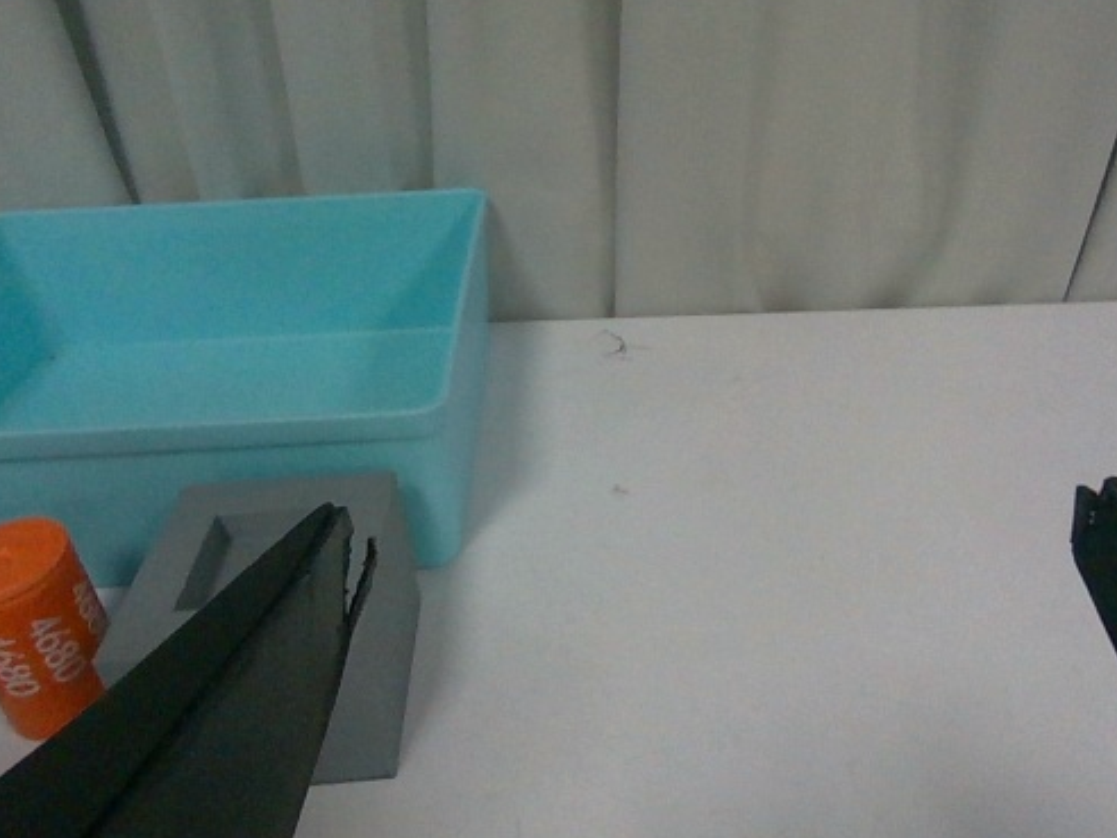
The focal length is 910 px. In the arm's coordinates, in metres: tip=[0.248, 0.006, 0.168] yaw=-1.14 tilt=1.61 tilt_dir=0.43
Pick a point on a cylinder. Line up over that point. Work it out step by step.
Cylinder: pixel (12, 591)
Where the gripper would land: below the picture
Offset right in the picture: about -0.233 m
Offset up in the picture: about 0.162 m
Picture right, in the arm's axes = (cos(yaw), sin(yaw)) = (cos(-1.14), sin(-1.14)) = (0.418, -0.909)
Picture up, in the arm's axes = (-sin(yaw), cos(yaw)) = (0.909, 0.418)
Move = offset right * picture right + offset up * picture up = -0.233 * (0.418, -0.909) + 0.162 * (0.909, 0.418) = (0.050, 0.280) m
Target = tip + move = (0.248, 0.006) + (0.050, 0.280) = (0.298, 0.286) m
Length of the move = sqrt(0.050^2 + 0.280^2) = 0.284 m
Already lined up (within 0.02 m)? 0.284 >= 0.02, so no
